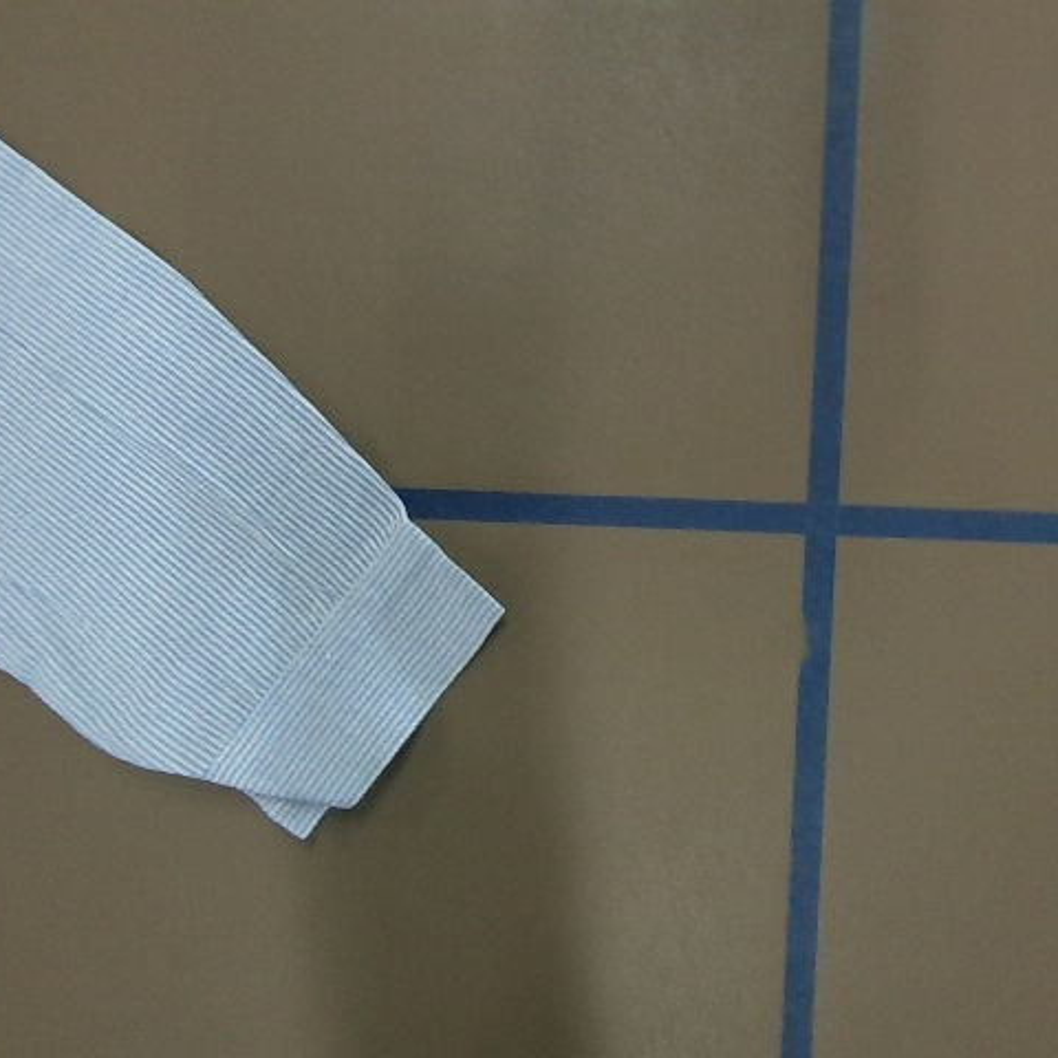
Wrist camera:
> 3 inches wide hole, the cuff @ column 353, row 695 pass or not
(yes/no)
Yes.
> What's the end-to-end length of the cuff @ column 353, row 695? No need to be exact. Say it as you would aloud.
Four inches.
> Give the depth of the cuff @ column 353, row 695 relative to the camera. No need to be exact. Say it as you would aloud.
Thirteen inches.
